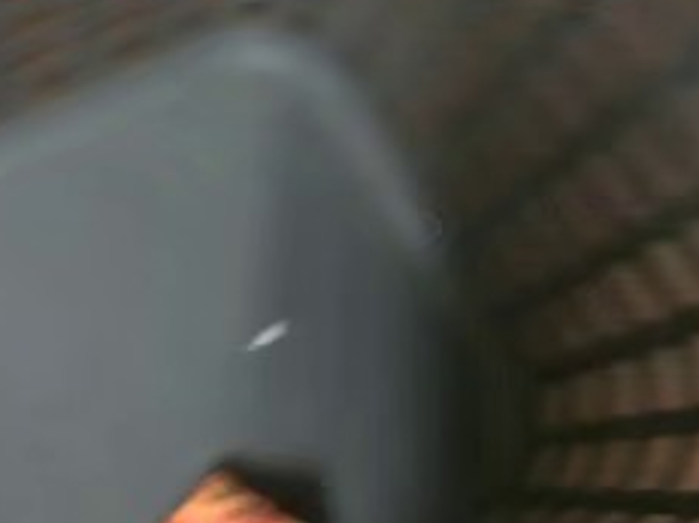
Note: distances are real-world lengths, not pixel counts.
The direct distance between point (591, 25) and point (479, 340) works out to 15.9 centimetres.
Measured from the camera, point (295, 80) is 43.7 centimetres away.
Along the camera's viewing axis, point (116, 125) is 41.1 centimetres out.
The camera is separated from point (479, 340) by 42.5 centimetres.
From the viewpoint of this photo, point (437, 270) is 42.9 centimetres away.
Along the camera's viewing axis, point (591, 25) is 30.7 centimetres out.
